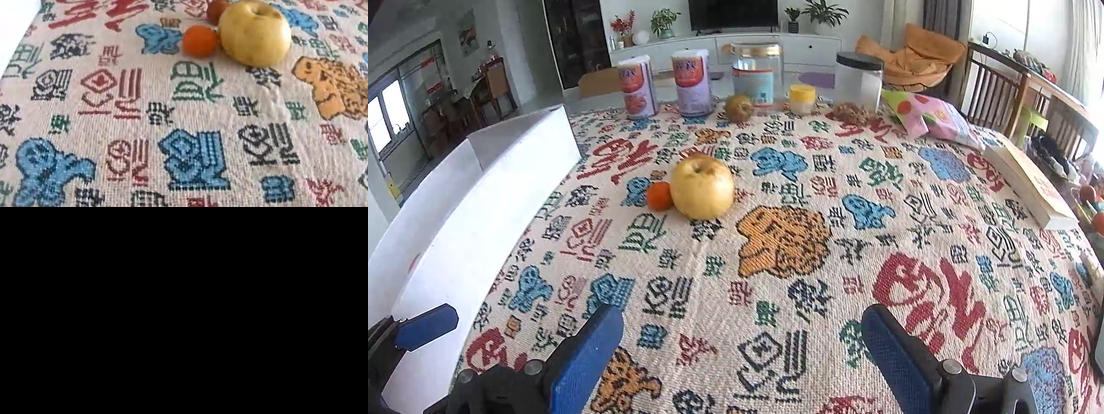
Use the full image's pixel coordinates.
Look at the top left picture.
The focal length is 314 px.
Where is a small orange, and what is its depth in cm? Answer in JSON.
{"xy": [200, 41], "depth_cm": 27.2}
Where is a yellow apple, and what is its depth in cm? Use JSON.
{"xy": [255, 33], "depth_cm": 25.1}
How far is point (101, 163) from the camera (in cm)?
20.0
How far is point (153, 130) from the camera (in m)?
0.22
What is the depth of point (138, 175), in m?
0.20
